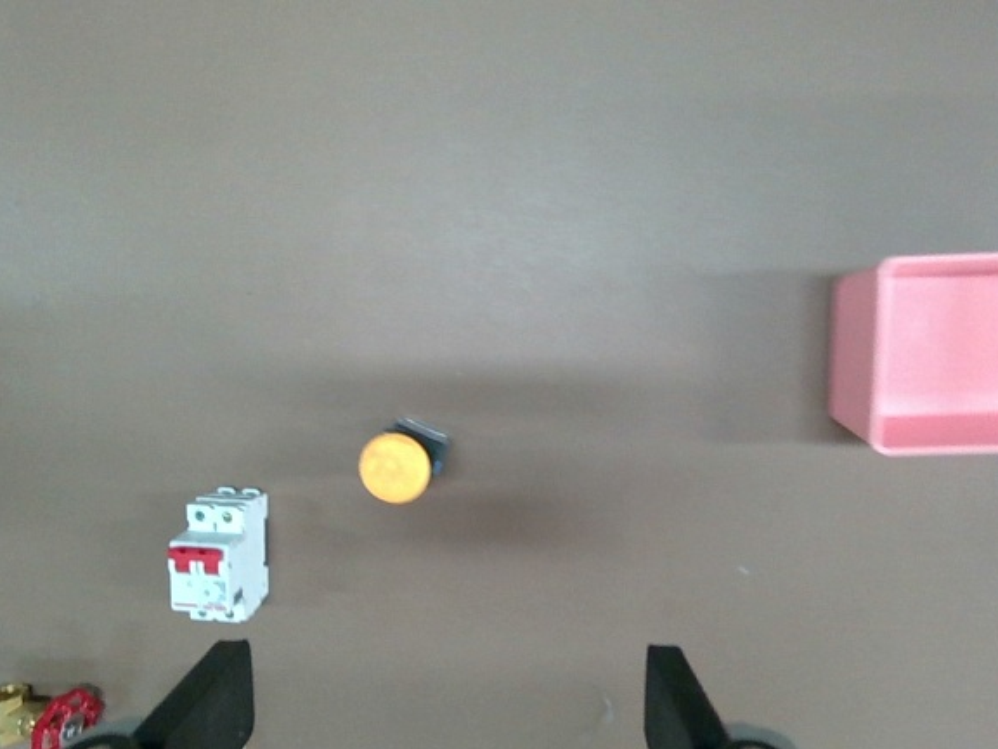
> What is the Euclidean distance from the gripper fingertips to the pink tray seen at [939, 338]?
Roughly 41.2 centimetres.
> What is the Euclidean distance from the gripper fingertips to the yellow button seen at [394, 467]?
Roughly 21.4 centimetres.
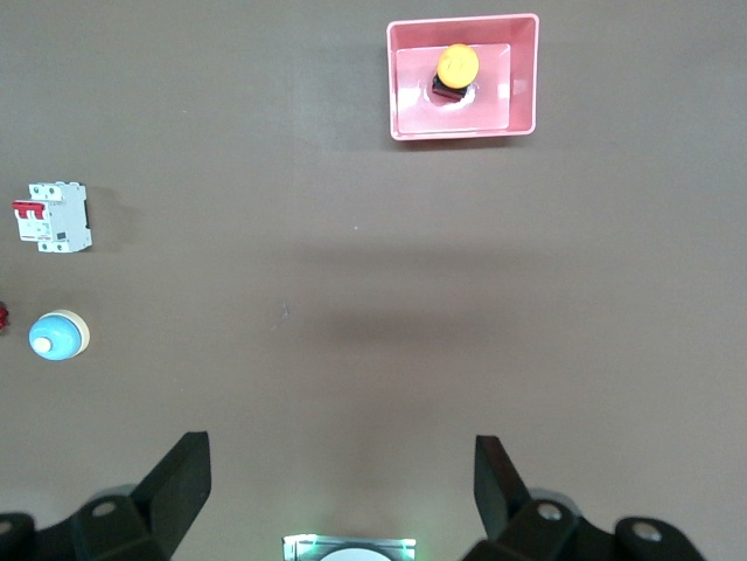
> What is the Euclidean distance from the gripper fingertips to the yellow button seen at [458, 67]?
Roughly 38.1 centimetres.
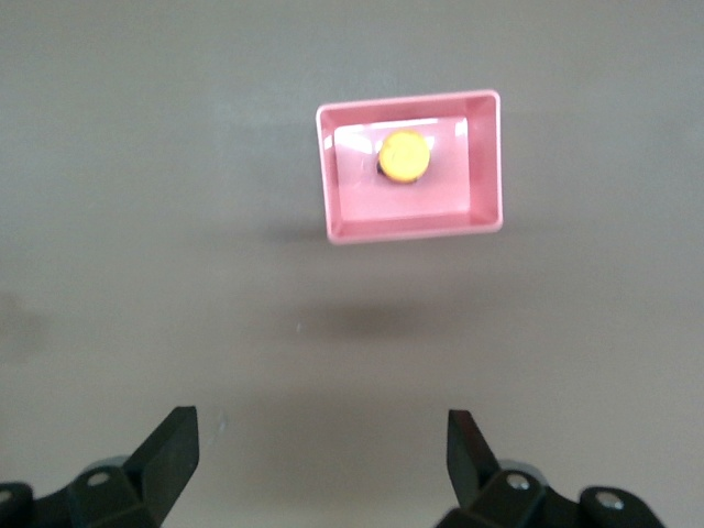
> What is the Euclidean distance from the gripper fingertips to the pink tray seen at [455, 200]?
Roughly 29.9 centimetres.
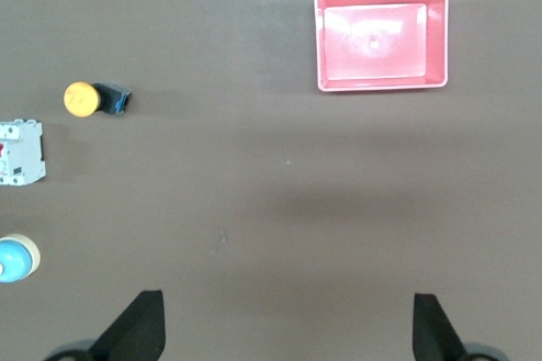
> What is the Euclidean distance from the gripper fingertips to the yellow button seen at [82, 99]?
Roughly 42.0 centimetres.
